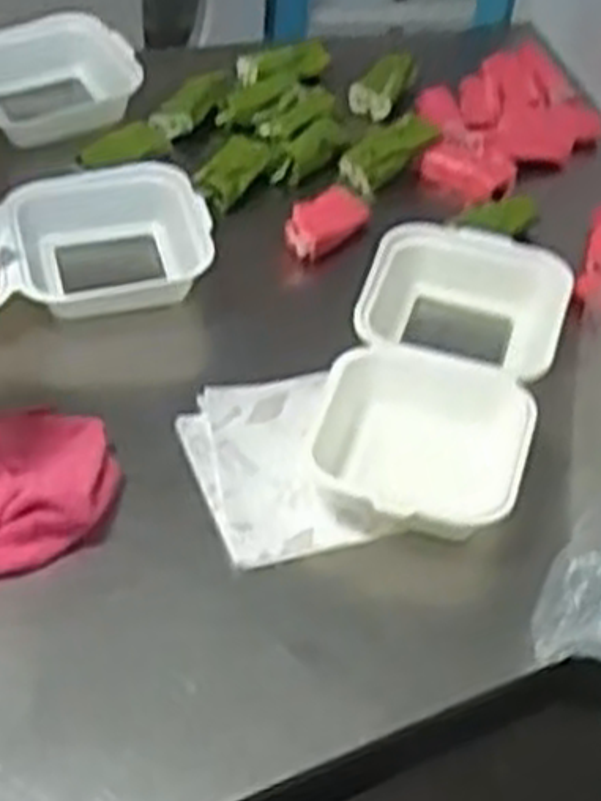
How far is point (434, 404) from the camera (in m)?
0.860
